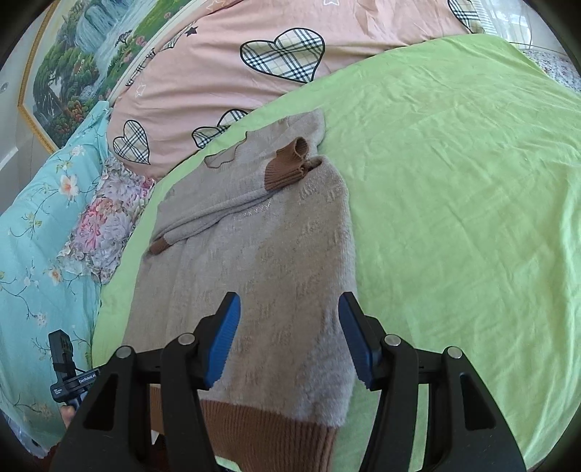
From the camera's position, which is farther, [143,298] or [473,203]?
[143,298]

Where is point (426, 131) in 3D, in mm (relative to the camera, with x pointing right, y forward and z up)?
(172, 217, 135)

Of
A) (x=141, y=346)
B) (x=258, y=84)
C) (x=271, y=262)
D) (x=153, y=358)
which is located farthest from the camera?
(x=258, y=84)

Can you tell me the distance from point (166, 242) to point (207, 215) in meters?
0.132

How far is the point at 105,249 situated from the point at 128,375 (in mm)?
770

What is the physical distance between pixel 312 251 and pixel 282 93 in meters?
0.494

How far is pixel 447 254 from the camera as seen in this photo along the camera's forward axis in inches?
5.12

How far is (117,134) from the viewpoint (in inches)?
22.89

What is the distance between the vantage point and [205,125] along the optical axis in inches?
22.39

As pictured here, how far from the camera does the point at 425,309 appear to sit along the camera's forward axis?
0.120 m

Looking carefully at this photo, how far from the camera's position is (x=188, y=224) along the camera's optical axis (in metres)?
0.380

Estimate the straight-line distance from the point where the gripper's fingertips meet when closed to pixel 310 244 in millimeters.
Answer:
92

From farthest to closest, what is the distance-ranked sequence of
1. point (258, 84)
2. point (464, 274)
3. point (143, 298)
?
1. point (258, 84)
2. point (143, 298)
3. point (464, 274)

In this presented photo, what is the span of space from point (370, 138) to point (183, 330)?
36.0 centimetres

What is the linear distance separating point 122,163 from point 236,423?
0.928 meters

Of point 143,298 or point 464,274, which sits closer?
point 464,274

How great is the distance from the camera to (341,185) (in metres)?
0.243

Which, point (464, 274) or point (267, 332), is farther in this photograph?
point (267, 332)

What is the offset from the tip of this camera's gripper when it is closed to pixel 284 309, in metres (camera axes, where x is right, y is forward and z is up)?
(-0.004, 0.062, -0.025)

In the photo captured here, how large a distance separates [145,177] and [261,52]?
24.35 inches

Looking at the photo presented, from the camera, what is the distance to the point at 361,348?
0.248 ft

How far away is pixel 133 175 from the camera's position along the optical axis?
70.2 centimetres

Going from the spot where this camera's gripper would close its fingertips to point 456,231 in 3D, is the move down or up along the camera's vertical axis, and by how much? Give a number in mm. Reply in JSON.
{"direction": "up", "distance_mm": 42}

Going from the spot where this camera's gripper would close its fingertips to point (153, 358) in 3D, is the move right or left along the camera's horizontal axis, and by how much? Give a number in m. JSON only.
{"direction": "left", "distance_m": 0.053}

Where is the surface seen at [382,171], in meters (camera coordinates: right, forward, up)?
(0.105, 0.225, 0.076)

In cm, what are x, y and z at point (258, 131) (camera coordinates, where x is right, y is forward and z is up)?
(-6.7, 46.3, 24.3)

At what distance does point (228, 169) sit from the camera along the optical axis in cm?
42.9
